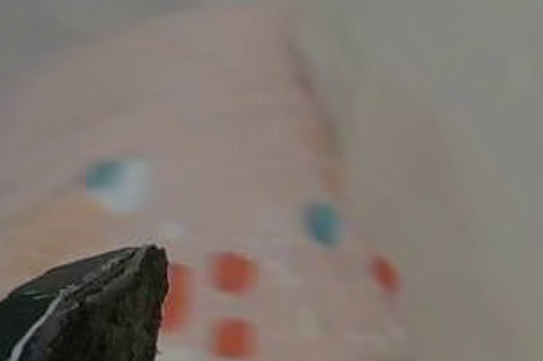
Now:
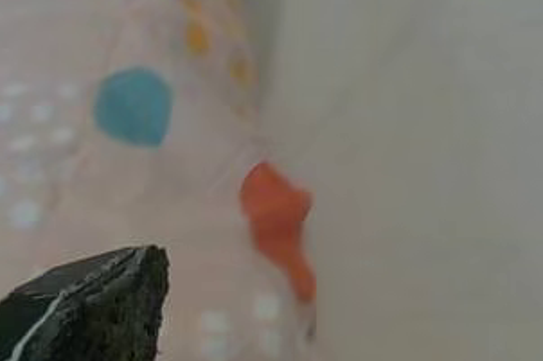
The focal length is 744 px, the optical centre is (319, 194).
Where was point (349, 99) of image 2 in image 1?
[392, 213]
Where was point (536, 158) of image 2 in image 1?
[508, 258]
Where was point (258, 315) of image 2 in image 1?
[392, 333]
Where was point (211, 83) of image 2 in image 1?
[345, 209]
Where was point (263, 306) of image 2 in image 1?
[393, 329]
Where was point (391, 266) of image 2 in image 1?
[426, 316]
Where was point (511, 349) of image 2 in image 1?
out of view
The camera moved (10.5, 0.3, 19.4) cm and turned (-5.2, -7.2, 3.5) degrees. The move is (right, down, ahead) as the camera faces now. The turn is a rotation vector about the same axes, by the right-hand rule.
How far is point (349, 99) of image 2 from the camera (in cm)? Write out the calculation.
In image 1: (392, 213)
Lens distortion: small
With the camera's turn undone = (392, 213) rotated by (5.2, 7.2, -3.5) degrees = (487, 138)
Disparity in x = 487 - 349 = 138 px
Pixels from centre = 487 - 319 = 168 px
Depth = (focal length * move right - pixels from centre * move ahead) / disparity = (744 * 10.5 - 168 * 19.4) / 138 = (7812 - 3259.2) / 138 = 4552.8 / 138 = 33.0 cm
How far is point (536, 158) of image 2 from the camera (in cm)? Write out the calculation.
In image 1: (508, 258)
Lens distortion: small
With the camera's turn undone = (508, 258) rotated by (5.2, 7.2, -3.5) degrees = (612, 176)
Disparity in x = 612 - 536 = 76 px
Pixels from centre = 612 - 319 = 293 px
Depth = (focal length * move right - pixels from centre * move ahead) / disparity = (744 * 10.5 - 293 * 19.4) / 76 = (7812 - 5684.2) / 76 = 2127.8 / 76 = 28.0 cm
